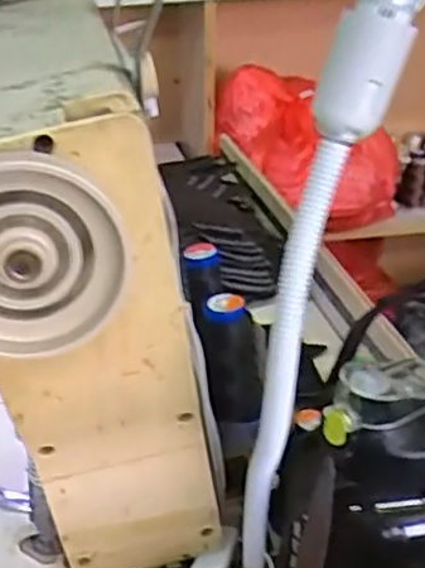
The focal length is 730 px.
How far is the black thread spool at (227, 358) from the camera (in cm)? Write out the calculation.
Edge pixels: (224, 293), (243, 423)
True size ≈ 10.5 cm
Size in the image = √((243 − 224)² + (423 − 293)²) = 131 px
Depth = focal length × true size ÷ size in the image = 730 × 10.5 ÷ 131 = 58.5 cm
